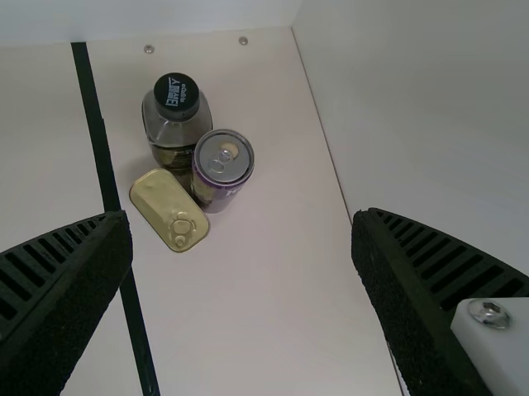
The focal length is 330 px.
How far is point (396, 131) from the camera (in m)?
0.357
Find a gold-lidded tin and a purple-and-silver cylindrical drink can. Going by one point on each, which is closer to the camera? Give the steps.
Gold-lidded tin: at (162, 201), depth ≈ 37.3 cm
Purple-and-silver cylindrical drink can: at (223, 160), depth ≈ 29.3 cm
Comparison: 29.3 < 37.3
Closer: purple-and-silver cylindrical drink can
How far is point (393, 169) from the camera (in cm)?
37.4
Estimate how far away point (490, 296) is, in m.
0.070
